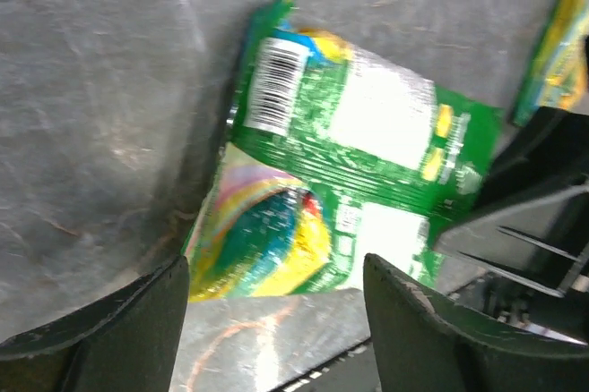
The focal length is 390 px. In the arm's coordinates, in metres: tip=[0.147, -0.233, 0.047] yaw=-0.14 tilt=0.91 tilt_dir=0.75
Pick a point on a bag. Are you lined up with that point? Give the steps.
Bag: at (359, 117)
Going straight down, the gripper lands at: (257, 257)
Offset right in the image: about 0.053 m
Offset up in the image: about 0.056 m
Image right, in the arm's axes = (cos(yaw), sin(yaw)) = (cos(-0.14), sin(-0.14)) = (0.990, -0.140)
Image up, in the arm's axes = (-sin(yaw), cos(yaw)) = (0.140, 0.990)
Move = offset right * image right + offset up * image up = 0.053 * (0.990, -0.140) + 0.056 * (0.140, 0.990) = (0.060, 0.048) m
New position = tip + move = (0.147, -0.233) + (0.060, 0.048) = (0.207, -0.185) m
Distance to move = sqrt(0.060^2 + 0.048^2) = 0.077 m
Lined up (within 0.02 m)? 0.077 >= 0.02, so no
